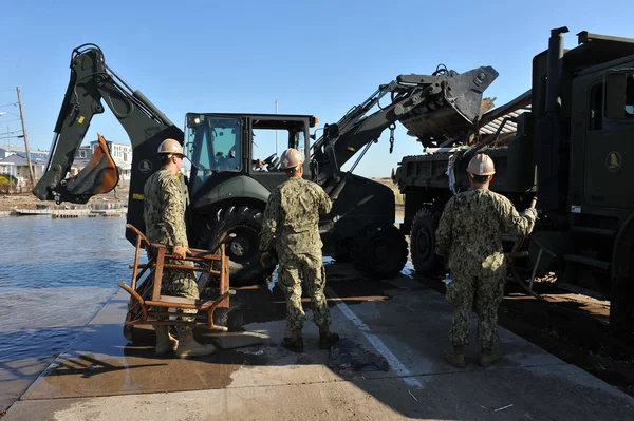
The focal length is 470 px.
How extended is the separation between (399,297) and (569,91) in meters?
3.49

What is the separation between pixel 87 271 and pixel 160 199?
16.4 ft

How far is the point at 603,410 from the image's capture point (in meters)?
3.44

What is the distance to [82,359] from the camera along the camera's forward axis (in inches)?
174

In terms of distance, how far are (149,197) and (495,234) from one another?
3.28 m

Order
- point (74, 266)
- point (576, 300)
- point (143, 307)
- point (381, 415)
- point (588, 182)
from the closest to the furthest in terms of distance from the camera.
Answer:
1. point (381, 415)
2. point (143, 307)
3. point (588, 182)
4. point (576, 300)
5. point (74, 266)

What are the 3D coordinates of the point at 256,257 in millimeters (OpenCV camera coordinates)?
(-952, 745, 7316)

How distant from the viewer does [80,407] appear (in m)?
3.50

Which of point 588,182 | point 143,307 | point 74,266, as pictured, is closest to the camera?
point 143,307

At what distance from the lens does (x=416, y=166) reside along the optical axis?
8.88 metres

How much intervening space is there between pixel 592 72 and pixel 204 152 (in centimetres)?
535

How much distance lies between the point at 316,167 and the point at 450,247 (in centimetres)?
408

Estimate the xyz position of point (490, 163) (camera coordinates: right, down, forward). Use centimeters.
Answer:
(157, -43, 422)

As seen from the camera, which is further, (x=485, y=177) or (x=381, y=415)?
(x=485, y=177)

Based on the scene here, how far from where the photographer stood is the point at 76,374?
4.10m

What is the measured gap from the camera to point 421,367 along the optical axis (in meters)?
4.24

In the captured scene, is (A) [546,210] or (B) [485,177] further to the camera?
(A) [546,210]

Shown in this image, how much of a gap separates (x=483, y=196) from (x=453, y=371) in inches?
62.4

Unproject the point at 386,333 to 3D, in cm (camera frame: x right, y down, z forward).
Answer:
(77, 137, 519)

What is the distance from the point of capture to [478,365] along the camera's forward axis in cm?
430

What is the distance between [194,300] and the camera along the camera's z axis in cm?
446

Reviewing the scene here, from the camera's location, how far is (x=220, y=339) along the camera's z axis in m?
5.07
